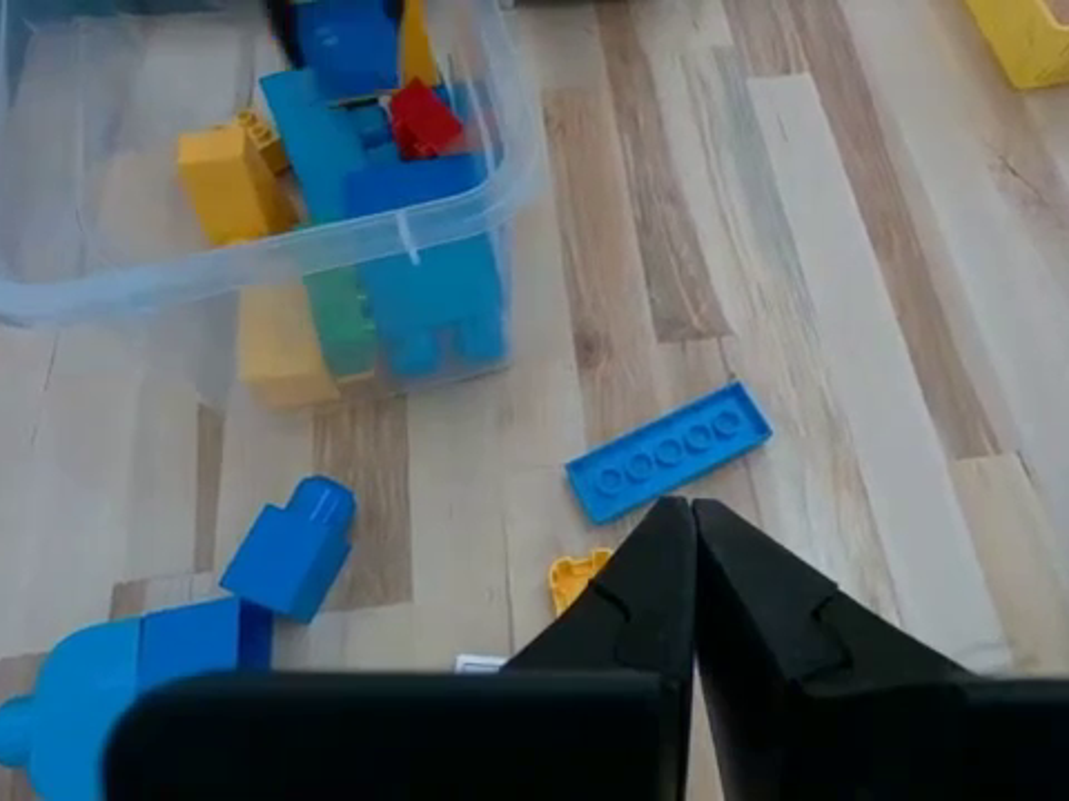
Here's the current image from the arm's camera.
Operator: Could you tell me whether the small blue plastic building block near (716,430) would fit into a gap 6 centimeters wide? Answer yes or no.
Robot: Yes
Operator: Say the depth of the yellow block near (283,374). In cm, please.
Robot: 33.2 centimeters
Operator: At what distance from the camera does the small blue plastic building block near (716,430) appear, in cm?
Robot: 35.2 centimeters
